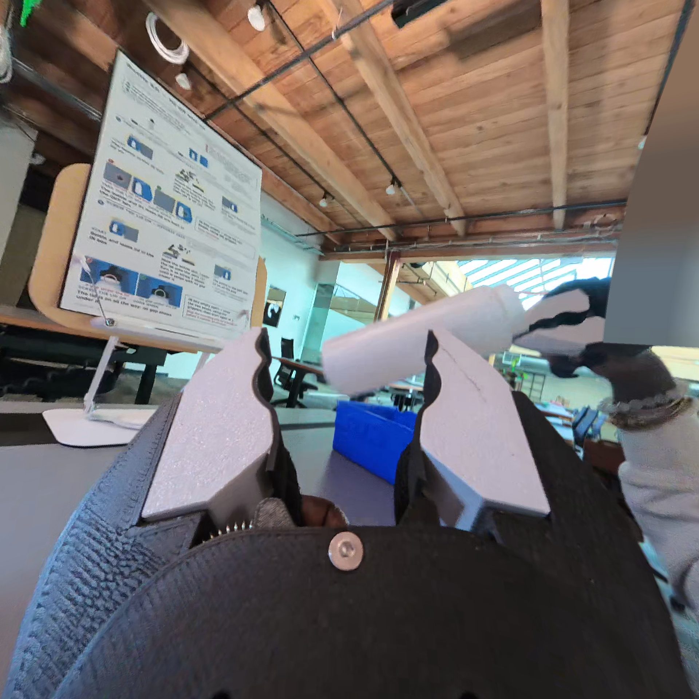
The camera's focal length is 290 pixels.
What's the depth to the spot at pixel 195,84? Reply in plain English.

Close to 3.23 meters.

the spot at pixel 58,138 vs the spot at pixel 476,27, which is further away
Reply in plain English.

The spot at pixel 58,138 is further away.

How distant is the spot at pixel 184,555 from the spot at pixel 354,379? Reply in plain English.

About 0.25 meters, straight-line.

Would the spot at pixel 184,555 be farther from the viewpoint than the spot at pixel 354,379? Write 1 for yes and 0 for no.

0

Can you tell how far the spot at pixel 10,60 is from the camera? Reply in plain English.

2.64 meters.

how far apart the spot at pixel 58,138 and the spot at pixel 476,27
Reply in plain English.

roughly 6.47 meters

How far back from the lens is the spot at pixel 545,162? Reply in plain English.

Roughly 3.13 meters.

